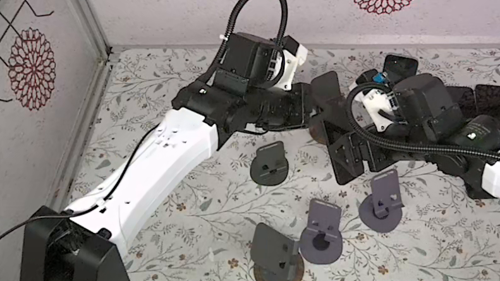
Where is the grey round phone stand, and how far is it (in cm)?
(322, 243), 88.8 cm
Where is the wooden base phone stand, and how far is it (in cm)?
(279, 264), 80.8 cm
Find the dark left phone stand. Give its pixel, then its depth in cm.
(270, 167), 96.1 cm
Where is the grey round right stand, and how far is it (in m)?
(381, 211), 0.892 m
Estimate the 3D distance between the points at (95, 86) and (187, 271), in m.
0.597
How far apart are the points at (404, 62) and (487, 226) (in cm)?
36.7
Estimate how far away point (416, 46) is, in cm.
126.5
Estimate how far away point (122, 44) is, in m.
1.269
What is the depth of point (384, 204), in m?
0.895
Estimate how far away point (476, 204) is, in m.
0.960
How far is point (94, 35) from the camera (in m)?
1.210
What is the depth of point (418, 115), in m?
0.625
